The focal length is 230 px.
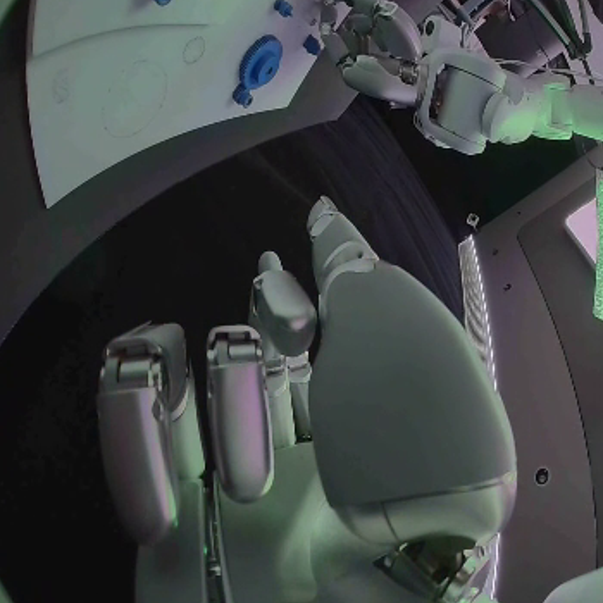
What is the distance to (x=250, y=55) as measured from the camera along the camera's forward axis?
0.200m

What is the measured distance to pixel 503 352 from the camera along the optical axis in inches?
46.20

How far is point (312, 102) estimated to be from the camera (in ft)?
1.486

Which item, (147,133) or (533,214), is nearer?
(147,133)

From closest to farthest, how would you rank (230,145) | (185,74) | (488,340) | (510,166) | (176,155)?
1. (185,74)
2. (176,155)
3. (230,145)
4. (488,340)
5. (510,166)

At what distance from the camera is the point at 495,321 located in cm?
137.3

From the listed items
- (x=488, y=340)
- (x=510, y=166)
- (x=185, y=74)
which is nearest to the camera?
(x=185, y=74)

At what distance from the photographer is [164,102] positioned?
0.563ft

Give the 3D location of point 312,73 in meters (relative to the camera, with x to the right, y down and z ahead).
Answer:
(0.011, -0.332, 0.346)

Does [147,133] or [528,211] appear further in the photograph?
[528,211]

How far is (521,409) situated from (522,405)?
0.020 m

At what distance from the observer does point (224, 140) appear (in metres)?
0.324

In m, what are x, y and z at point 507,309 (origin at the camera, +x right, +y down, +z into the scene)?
(1.557, 0.045, 1.321)

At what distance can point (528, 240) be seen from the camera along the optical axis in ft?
4.721

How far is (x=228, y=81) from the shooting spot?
218 millimetres

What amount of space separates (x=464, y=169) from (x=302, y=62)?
266.1 centimetres

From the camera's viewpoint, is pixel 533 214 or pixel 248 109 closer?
pixel 248 109

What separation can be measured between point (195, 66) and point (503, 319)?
6.525 feet

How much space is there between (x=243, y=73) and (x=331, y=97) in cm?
38.3

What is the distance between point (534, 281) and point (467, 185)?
4.285 feet

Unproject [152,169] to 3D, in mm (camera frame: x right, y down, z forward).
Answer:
(-181, -124, 233)

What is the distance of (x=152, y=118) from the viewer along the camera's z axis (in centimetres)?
17.4

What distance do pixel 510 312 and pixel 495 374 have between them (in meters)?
0.465
